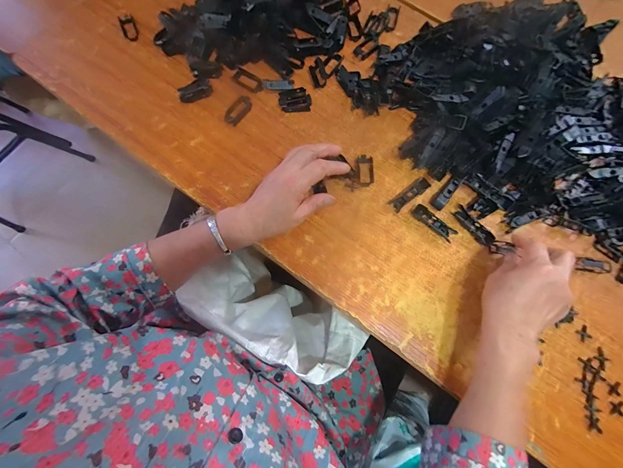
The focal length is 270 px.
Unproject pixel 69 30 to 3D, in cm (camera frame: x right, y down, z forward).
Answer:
(-40.6, -34.1, 45.1)

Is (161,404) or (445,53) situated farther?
(445,53)

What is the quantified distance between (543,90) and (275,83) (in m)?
0.403

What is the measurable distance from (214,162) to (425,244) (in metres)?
0.334

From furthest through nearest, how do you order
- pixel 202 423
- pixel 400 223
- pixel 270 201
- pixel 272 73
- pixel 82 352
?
pixel 272 73, pixel 400 223, pixel 270 201, pixel 202 423, pixel 82 352

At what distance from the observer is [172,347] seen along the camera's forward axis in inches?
10.65

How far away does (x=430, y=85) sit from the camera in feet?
1.404

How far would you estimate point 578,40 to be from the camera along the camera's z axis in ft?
1.484

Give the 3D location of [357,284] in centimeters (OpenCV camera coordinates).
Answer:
(6.4, 6.9, 37.0)

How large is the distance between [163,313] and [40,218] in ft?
3.392

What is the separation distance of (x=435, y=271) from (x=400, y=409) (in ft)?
1.851

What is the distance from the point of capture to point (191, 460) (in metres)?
0.205

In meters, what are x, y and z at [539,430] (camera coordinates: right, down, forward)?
(0.284, 0.244, 0.334)

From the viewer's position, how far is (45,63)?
0.436 m

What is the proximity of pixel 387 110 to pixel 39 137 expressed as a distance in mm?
1140

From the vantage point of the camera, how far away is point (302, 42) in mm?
441

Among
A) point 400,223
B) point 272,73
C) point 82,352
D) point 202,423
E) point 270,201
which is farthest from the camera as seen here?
point 272,73

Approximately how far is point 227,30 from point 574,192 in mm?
590

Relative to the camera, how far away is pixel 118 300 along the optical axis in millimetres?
296

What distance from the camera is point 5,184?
1012 mm

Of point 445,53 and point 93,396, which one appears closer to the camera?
point 93,396

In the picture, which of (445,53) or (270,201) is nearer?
(270,201)

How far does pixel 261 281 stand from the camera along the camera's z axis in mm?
695
